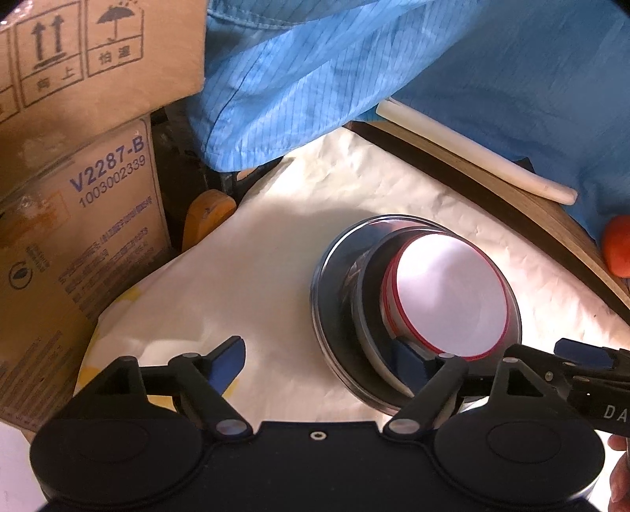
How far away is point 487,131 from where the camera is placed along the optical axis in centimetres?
25.3

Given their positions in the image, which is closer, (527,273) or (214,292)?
(214,292)

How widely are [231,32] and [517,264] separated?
0.325 meters

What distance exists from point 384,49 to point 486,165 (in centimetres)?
14.4

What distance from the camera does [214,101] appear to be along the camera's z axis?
0.488 ft

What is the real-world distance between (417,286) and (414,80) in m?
0.202

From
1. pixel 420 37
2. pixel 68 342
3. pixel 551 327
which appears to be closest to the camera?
pixel 68 342

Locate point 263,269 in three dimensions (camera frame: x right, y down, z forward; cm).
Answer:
(-4.1, -0.2, 22.7)

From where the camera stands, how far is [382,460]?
0.164 feet

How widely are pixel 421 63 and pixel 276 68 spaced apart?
12.9 centimetres

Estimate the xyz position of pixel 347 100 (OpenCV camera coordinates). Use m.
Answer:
(0.024, -0.135, 0.204)

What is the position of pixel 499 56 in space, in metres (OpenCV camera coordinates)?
(0.172, -0.203, 0.180)

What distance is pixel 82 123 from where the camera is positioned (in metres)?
0.064

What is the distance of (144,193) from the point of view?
163 millimetres

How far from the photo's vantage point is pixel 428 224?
9.57 inches

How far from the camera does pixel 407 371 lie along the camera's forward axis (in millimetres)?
138

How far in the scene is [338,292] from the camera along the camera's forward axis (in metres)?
0.201

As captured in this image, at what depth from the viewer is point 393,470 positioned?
1.84 inches

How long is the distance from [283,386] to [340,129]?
25.3 centimetres

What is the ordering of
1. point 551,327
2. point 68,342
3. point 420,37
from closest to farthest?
point 68,342 → point 420,37 → point 551,327

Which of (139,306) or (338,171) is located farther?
(338,171)

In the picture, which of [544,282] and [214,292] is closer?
[214,292]

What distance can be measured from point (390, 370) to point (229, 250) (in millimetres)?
137
